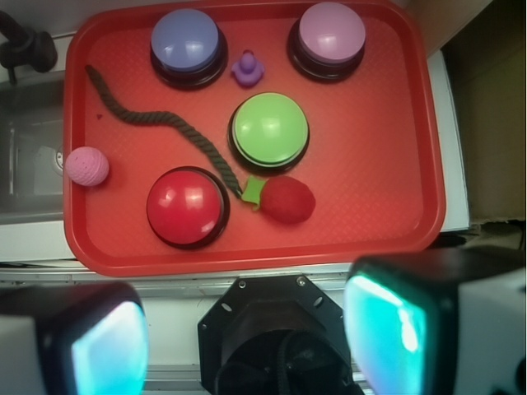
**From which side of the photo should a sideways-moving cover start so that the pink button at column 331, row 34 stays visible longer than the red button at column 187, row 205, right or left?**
left

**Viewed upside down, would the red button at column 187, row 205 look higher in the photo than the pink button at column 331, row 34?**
yes

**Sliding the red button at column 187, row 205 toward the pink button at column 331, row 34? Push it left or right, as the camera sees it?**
right

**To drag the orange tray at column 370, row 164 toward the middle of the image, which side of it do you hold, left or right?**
left

